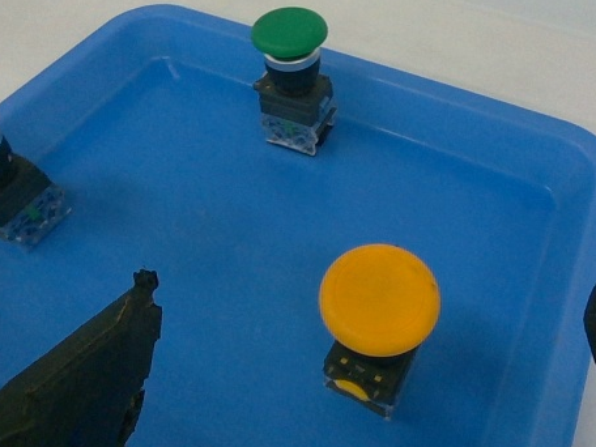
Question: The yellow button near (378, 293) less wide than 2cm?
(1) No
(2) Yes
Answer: 1

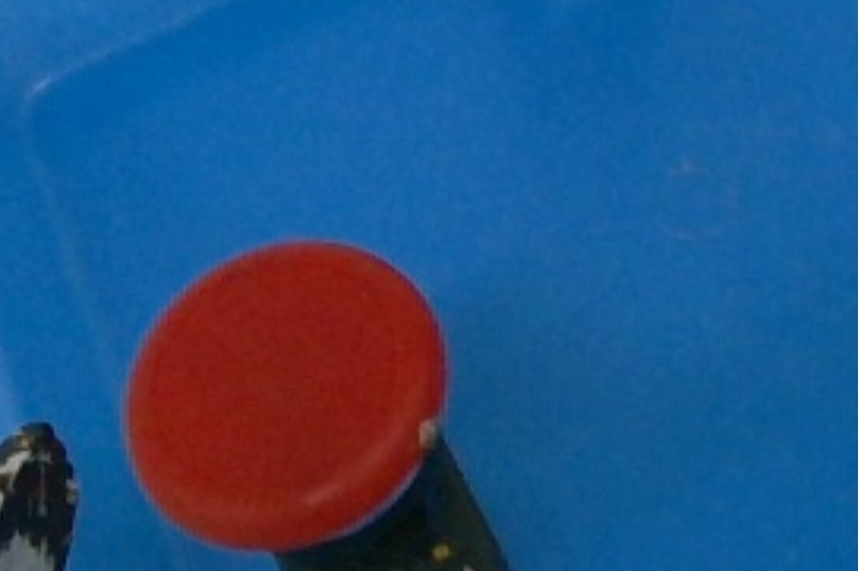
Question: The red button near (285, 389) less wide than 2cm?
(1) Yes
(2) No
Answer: 2

